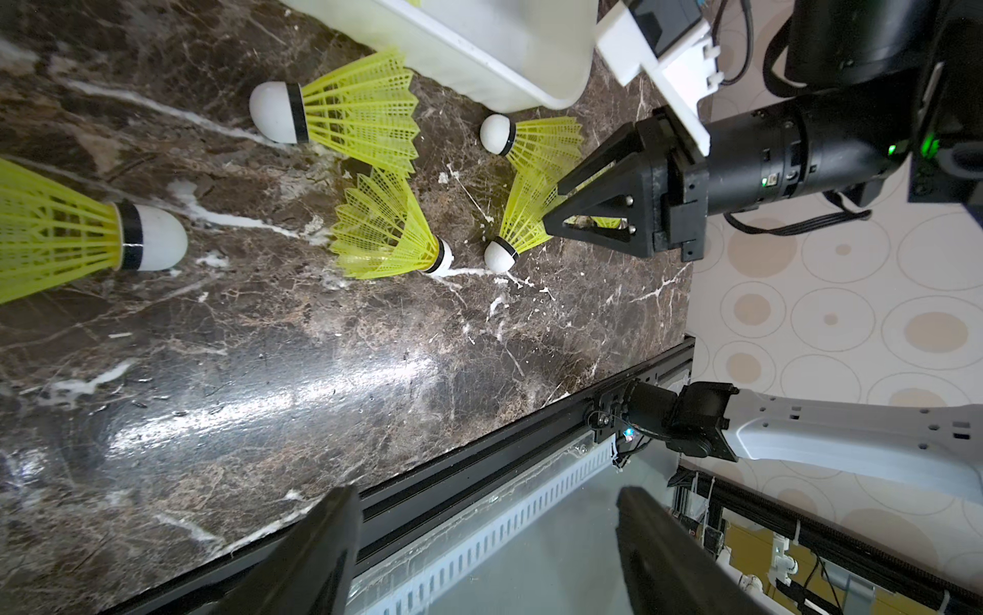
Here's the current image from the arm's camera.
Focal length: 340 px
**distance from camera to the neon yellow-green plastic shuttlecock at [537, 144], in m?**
Maybe 0.278m.

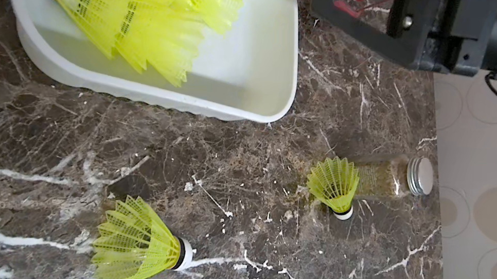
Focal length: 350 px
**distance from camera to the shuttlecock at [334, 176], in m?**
Maybe 0.445m.

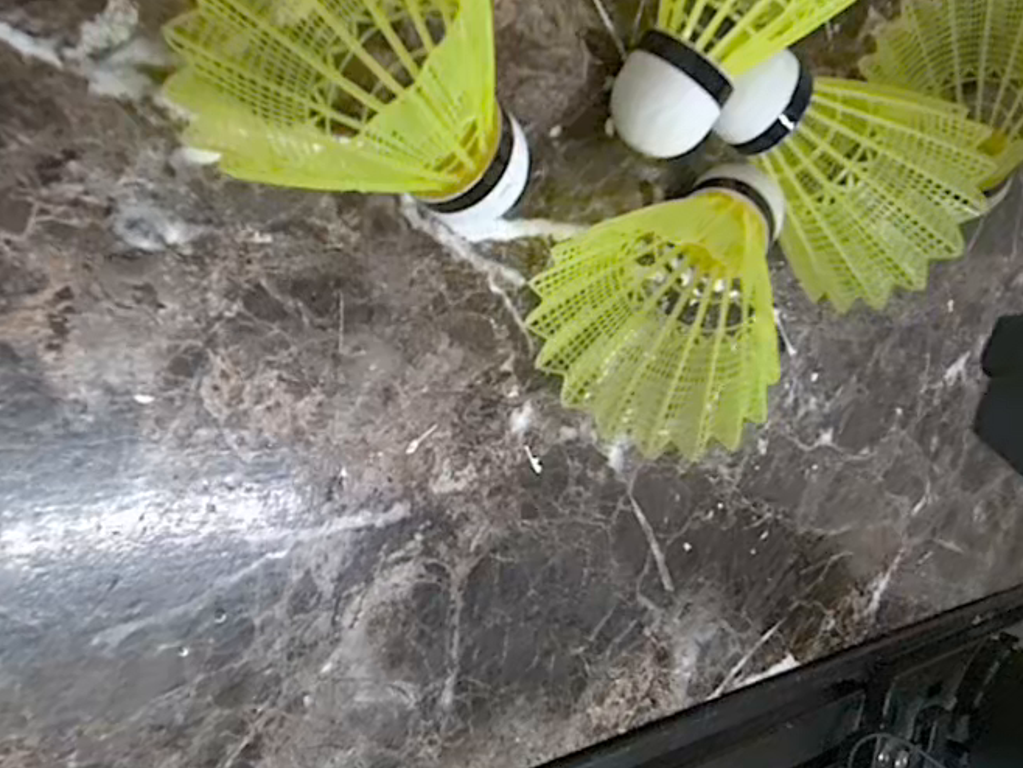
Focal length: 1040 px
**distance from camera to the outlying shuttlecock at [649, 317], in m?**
Maybe 0.269m.

